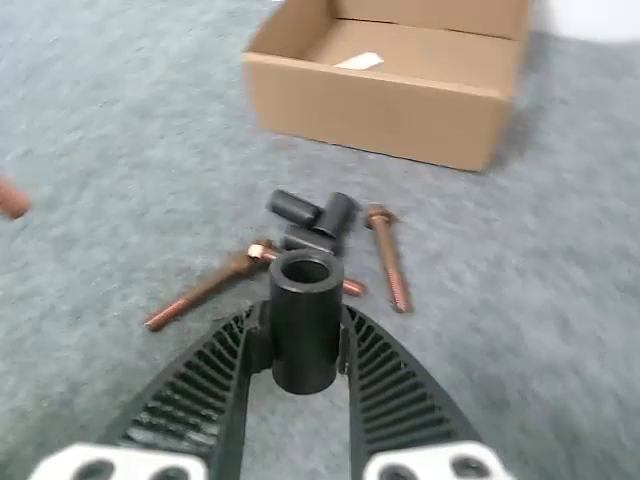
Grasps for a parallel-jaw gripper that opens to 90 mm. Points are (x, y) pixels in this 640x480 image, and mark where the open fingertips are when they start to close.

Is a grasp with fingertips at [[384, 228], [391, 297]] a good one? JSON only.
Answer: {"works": false, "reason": "too_narrow"}

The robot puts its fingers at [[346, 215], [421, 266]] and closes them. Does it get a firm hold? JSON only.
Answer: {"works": false, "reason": "blocked"}

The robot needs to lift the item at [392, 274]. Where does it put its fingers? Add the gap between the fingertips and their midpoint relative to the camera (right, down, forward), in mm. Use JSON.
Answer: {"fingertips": [[363, 262], [413, 256]], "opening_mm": 32, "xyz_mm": [38, 13, 291]}

